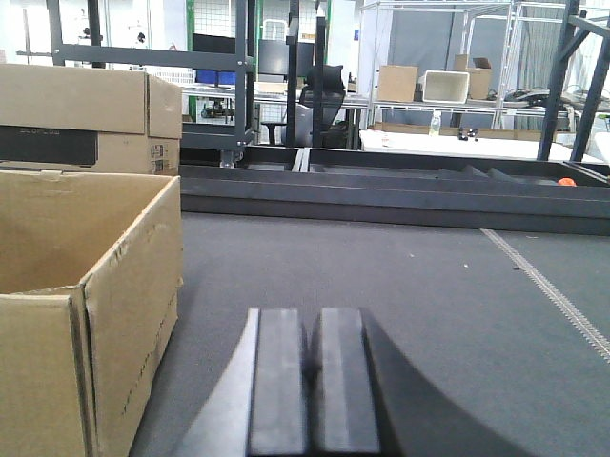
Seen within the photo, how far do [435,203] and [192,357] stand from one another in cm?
65.3

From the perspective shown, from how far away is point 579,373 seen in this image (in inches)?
22.42

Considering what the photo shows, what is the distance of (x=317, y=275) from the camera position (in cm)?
78.5

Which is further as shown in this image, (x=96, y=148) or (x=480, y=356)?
(x=96, y=148)

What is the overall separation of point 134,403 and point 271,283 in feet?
1.150

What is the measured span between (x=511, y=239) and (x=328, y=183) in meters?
0.423

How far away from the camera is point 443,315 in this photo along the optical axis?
682 millimetres

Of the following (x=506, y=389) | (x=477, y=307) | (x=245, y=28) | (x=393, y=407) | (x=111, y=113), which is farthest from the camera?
(x=245, y=28)

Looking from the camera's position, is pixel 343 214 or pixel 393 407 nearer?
pixel 393 407

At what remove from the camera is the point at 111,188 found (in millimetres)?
587

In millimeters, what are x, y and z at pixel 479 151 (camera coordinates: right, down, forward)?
(850, -298, 2277)

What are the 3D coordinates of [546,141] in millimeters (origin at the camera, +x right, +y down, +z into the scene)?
(1118, -333, 2178)

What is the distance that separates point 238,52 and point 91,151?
2.591ft

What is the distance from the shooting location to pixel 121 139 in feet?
3.385

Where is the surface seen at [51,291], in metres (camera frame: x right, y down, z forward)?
(-0.152, 0.047, 0.287)

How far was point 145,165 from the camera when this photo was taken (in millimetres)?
1051

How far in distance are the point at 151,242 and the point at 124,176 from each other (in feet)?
0.529

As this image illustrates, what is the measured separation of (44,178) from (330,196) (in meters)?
0.585

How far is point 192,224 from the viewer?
991 mm

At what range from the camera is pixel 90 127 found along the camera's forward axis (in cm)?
101.8

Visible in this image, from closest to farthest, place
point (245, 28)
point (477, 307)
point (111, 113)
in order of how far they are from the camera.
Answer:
1. point (477, 307)
2. point (111, 113)
3. point (245, 28)

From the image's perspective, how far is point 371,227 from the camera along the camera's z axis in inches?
40.17

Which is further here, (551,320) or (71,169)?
(71,169)
